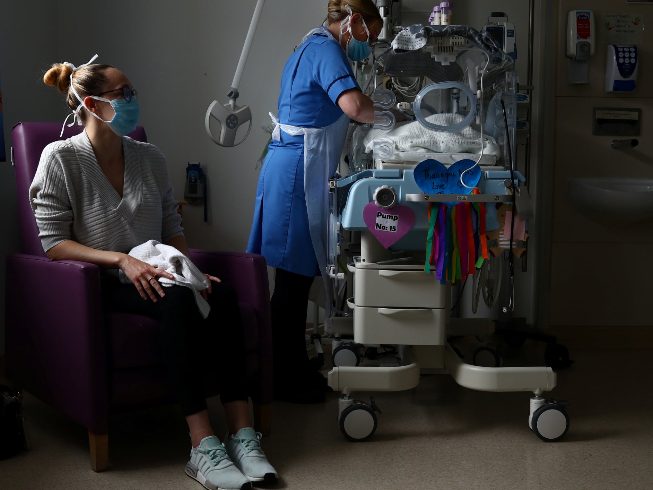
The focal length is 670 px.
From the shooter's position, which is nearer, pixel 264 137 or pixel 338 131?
pixel 338 131

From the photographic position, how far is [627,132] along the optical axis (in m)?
3.08

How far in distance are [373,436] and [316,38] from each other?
49.7 inches

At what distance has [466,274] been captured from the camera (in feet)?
6.34

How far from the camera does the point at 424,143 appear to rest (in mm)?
1956

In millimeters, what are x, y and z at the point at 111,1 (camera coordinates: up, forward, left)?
(1104, 3021, 976)

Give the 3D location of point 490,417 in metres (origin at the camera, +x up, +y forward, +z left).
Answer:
(-0.56, 2.20, -0.54)

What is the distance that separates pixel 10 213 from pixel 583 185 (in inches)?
94.4

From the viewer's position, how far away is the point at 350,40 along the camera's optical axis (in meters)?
2.23

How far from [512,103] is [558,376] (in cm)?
120

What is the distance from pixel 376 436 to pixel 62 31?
7.48 ft

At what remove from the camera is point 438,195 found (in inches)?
72.5

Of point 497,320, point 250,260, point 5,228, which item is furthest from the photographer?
point 497,320

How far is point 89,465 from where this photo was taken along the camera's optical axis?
1.76m

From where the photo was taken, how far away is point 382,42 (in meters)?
2.56

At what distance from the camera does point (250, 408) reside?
2270 mm

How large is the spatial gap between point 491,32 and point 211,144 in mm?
1341

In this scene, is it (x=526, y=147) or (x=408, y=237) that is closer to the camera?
(x=408, y=237)

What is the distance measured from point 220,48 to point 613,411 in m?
2.23

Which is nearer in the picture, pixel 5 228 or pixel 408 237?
pixel 408 237

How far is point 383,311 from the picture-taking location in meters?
1.96

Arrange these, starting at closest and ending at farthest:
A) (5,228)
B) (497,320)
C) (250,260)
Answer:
(250,260) < (5,228) < (497,320)

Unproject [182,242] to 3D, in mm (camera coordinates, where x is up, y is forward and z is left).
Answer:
(7, 2066, 446)
